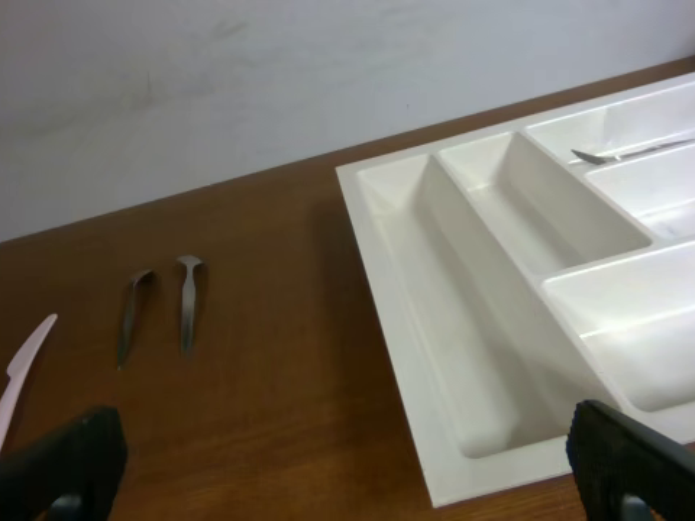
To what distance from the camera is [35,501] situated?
6.9 centimetres

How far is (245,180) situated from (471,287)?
14.11 inches

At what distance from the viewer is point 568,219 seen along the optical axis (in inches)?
14.55

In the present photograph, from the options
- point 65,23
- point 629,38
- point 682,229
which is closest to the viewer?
point 682,229

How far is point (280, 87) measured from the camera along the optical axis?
1.867 feet

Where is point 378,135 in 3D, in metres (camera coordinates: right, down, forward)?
(0.041, -0.164, 0.617)

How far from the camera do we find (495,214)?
0.427 meters

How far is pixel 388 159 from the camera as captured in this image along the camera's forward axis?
1.475 feet

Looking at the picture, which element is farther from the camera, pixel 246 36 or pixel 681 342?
pixel 246 36

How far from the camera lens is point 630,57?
0.603 meters

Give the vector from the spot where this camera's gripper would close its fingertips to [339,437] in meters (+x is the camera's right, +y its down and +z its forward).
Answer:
(-0.004, 0.071, 0.183)

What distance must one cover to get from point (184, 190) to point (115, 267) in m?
0.160

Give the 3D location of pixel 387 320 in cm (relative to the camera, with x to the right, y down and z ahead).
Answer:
(2.4, 3.6, 28.0)

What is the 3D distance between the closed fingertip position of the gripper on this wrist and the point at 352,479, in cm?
18.3

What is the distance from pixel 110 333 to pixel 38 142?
0.306 metres

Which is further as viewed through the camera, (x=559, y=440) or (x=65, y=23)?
(x=65, y=23)

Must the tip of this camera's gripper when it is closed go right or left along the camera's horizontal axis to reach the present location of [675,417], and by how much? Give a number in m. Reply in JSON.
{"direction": "right", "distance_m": 0.143}

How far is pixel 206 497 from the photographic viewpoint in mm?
267

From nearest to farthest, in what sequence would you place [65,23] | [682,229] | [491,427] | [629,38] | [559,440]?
[559,440]
[491,427]
[682,229]
[65,23]
[629,38]

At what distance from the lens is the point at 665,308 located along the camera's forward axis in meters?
0.294

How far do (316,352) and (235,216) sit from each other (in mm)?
252

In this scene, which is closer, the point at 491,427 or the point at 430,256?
the point at 491,427

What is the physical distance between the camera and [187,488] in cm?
27.4

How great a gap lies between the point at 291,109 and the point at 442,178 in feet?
0.831

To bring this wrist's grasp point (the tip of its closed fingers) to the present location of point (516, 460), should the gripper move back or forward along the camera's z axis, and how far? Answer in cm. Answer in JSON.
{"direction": "forward", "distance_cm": 10.6}

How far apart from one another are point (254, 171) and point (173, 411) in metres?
0.371

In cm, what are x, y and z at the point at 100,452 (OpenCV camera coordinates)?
(-4.6, 3.6, 8.7)
